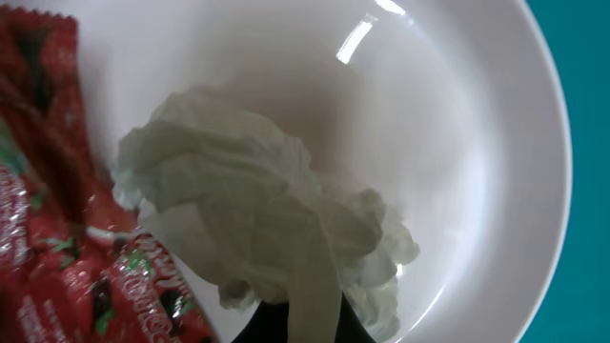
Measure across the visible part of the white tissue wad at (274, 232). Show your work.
Actual size ≈ 10.8 cm
Opposite edges: (129, 133), (394, 313)
Apparent size = √((394 - 129)² + (313 - 133)²) = 320 px
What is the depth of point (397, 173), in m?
0.10
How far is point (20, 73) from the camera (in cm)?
8.1
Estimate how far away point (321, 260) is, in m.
0.08
